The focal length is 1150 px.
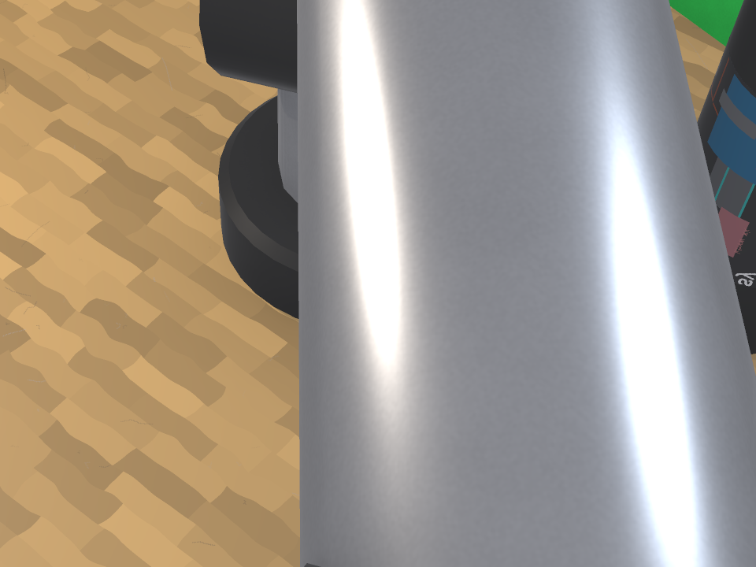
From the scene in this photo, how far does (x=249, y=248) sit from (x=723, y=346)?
0.28 meters

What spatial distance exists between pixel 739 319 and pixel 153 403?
0.911 feet

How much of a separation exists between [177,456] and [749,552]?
0.929 ft

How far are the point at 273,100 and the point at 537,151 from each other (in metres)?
0.31

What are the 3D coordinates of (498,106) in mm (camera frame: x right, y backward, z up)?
(16, -150, 23)

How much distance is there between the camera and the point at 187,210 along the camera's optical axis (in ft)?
1.50

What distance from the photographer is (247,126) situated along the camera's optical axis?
1.439ft

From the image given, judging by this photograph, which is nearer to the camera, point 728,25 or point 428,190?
point 428,190

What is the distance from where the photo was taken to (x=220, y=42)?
1.142 feet

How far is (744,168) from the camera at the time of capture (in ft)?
1.20

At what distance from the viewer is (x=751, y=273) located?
0.39 metres

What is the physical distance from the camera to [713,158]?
1.230 feet

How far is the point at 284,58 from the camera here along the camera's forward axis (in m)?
0.35

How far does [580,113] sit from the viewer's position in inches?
5.94

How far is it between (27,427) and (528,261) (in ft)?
0.96

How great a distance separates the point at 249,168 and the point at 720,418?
30.8 centimetres

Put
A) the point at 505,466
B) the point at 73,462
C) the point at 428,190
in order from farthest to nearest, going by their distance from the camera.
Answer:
the point at 73,462
the point at 428,190
the point at 505,466

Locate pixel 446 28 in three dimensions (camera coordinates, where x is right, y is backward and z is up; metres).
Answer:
(0.009, -0.160, 0.035)

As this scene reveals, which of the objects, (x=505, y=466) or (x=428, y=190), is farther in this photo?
(x=428, y=190)

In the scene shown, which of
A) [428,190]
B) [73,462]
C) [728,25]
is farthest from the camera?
[728,25]

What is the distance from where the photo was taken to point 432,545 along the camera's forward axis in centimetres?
12.4

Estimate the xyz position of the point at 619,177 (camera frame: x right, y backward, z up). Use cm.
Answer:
(3.1, -14.7, 1.3)

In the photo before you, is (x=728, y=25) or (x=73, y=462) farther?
(x=728, y=25)
